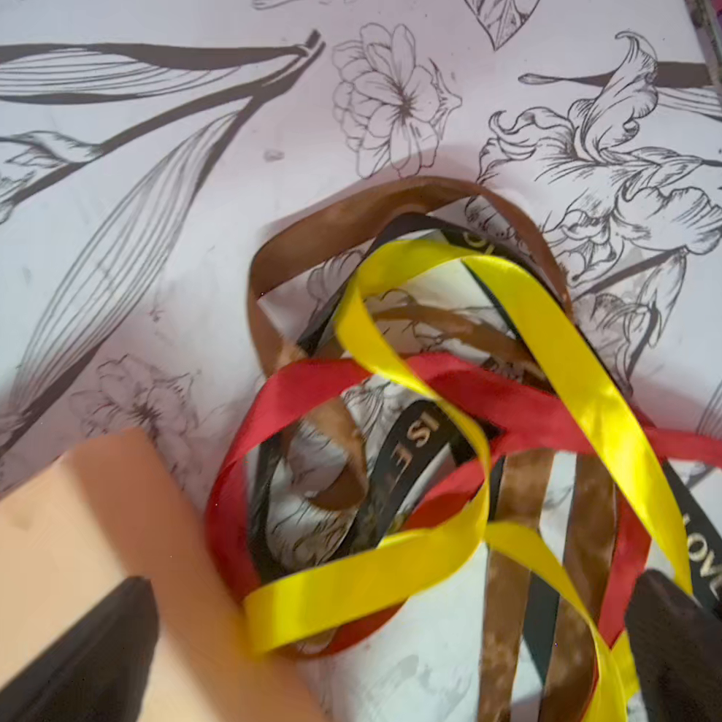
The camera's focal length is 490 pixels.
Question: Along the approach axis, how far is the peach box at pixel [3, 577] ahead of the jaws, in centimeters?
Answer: 4.5 centimetres ahead.

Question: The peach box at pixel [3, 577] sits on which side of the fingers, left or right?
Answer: Confirmed: left.

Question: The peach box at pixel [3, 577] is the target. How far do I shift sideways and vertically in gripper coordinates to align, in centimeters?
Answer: The gripper should go 12.6 centimetres left and 5.2 centimetres down.

